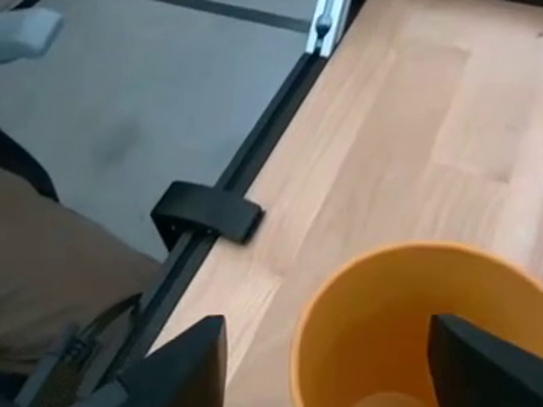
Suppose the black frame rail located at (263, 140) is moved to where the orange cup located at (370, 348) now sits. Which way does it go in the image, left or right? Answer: right
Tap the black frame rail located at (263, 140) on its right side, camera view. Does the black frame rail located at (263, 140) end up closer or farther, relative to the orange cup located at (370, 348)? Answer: farther
